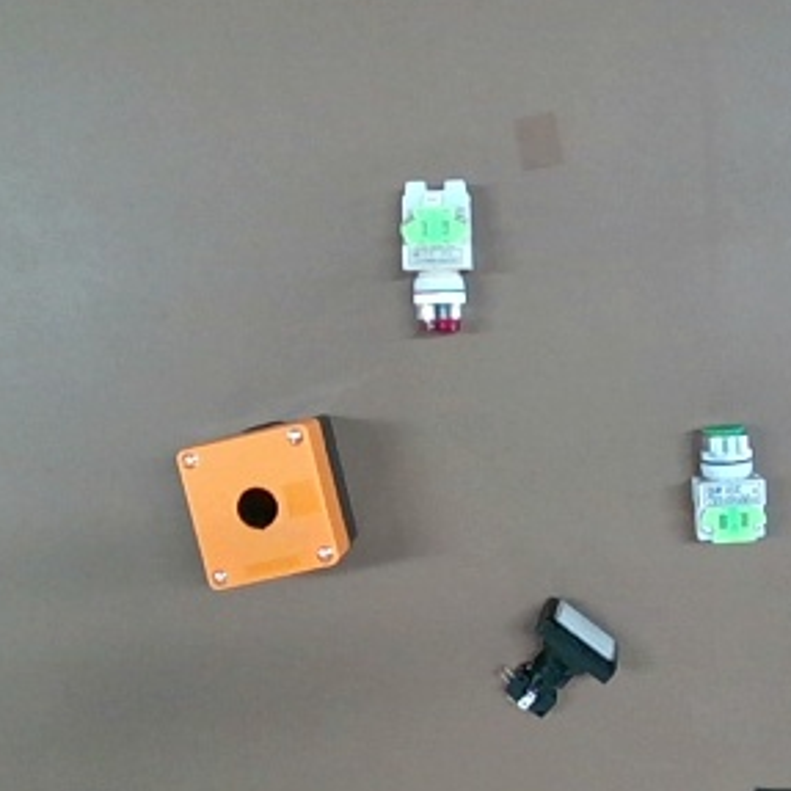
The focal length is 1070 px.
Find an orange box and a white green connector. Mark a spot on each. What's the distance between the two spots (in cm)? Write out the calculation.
Orange box: at (271, 514), depth ≈ 56.7 cm
White green connector: at (726, 486), depth ≈ 58.7 cm
Offset across the image ≈ 24.6 cm
Depth offset = 58.7 − 56.7 = 2.0 cm
Total distance = √(offset across the image² + depth offset²) = √(24.6² + 2.0²) = 24.7 cm
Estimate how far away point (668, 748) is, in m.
0.628
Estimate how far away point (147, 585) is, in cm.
62.6
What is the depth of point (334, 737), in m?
0.631
